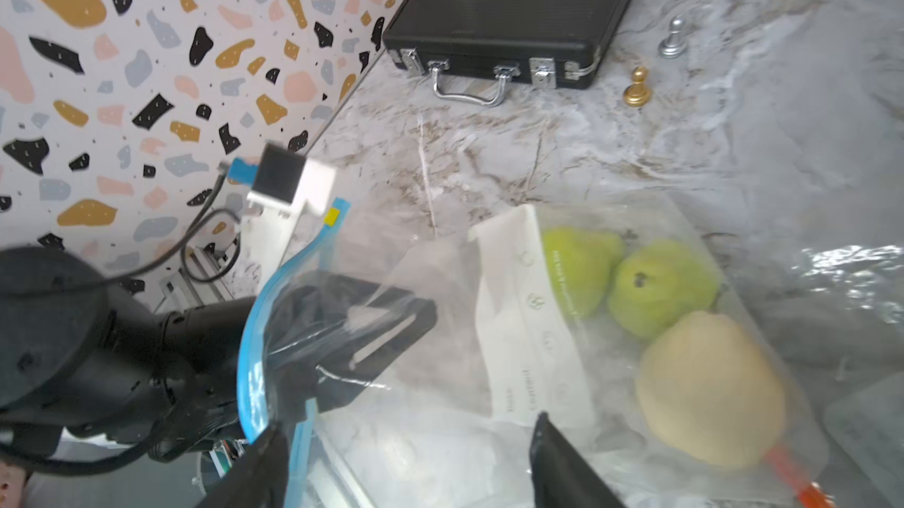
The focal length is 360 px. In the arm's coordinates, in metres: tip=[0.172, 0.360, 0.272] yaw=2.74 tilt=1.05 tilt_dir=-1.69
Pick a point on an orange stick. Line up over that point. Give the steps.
Orange stick: pixel (815, 504)
Spot straight below the gripper: (547, 451)
Error right in the picture ≈ 0.156 m
Error up in the picture ≈ -0.026 m
Picture right, in the arm's axes = (cos(yaw), sin(yaw)) = (cos(2.74), sin(2.74)) = (-0.920, 0.391)
Picture up, in the arm's axes = (-sin(yaw), cos(yaw)) = (-0.391, -0.920)
Move = error right × picture right + error up × picture up = 0.156 × (-0.920, 0.391) + (-0.026) × (-0.391, -0.920) = (-0.133, 0.085) m
New position = tip + move = (0.172, 0.360) + (-0.133, 0.085) = (0.039, 0.445) m
Length of the move = √((-0.133)² + 0.085²) = 0.158 m
Already lined up (within 0.02 m)? 0.158 ≥ 0.02, so no
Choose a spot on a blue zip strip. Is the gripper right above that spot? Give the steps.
Blue zip strip: pixel (251, 355)
Spot straight below the gripper: (547, 451)
Error right in the picture ≈ -0.101 m
Error up in the picture ≈ 0.036 m
Picture right, in the arm's axes = (cos(yaw), sin(yaw)) = (cos(2.74), sin(2.74)) = (-0.920, 0.391)
Picture up, in the arm's axes = (-sin(yaw), cos(yaw)) = (-0.391, -0.920)
Move = error right × picture right + error up × picture up = -0.101 × (-0.920, 0.391) + 0.036 × (-0.391, -0.920) = (0.079, -0.073) m
New position = tip + move = (0.172, 0.360) + (0.079, -0.073) = (0.251, 0.287) m
Length of the move = √(0.079² + (-0.073)²) = 0.108 m
Lined up (within 0.02 m)? 0.108 ≥ 0.02, so no
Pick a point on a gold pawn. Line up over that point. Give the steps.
Gold pawn: pixel (637, 88)
Spot straight below the gripper: (547, 451)
Error right in the picture ≈ 0.148 m
Error up in the picture ≈ 0.308 m
Picture right, in the arm's axes = (cos(yaw), sin(yaw)) = (cos(2.74), sin(2.74)) = (-0.920, 0.391)
Picture up, in the arm's axes = (-sin(yaw), cos(yaw)) = (-0.391, -0.920)
Move = error right × picture right + error up × picture up = 0.148 × (-0.920, 0.391) + 0.308 × (-0.391, -0.920) = (-0.257, -0.225) m
New position = tip + move = (0.172, 0.360) + (-0.257, -0.225) = (-0.085, 0.135) m
Length of the move = √((-0.257)² + (-0.225)²) = 0.342 m
Already lined up (within 0.02 m)? 0.342 ≥ 0.02, so no
